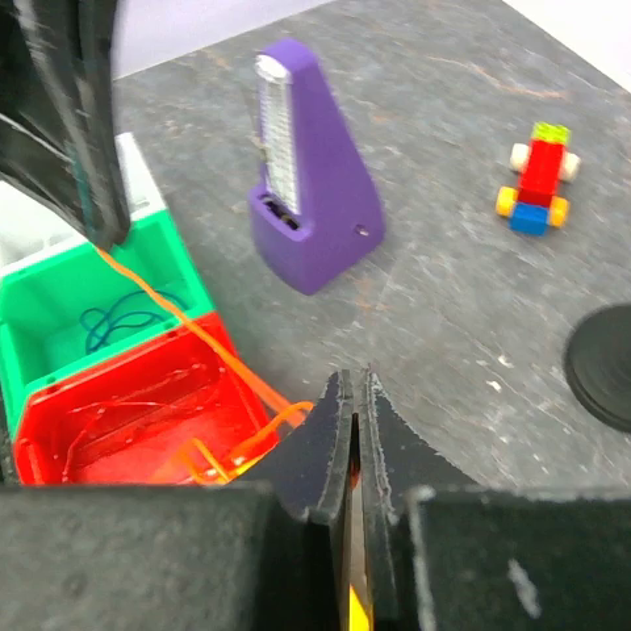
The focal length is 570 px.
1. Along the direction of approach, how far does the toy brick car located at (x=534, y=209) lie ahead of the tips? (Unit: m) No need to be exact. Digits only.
0.31
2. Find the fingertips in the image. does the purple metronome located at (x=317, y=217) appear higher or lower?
higher
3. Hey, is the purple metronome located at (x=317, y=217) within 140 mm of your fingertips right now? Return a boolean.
false
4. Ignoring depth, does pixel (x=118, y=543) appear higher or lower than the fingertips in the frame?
lower
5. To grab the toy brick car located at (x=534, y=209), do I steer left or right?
right
